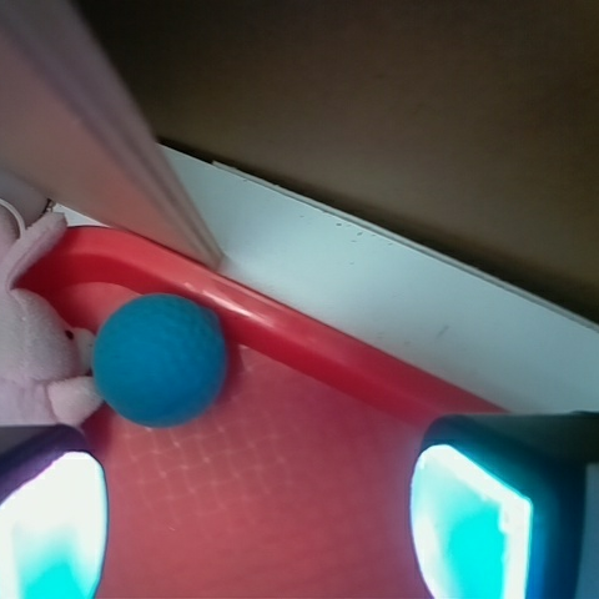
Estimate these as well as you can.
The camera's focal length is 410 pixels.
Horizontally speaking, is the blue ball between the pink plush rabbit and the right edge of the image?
Yes.
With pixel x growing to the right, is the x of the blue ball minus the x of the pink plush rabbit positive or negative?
Positive.
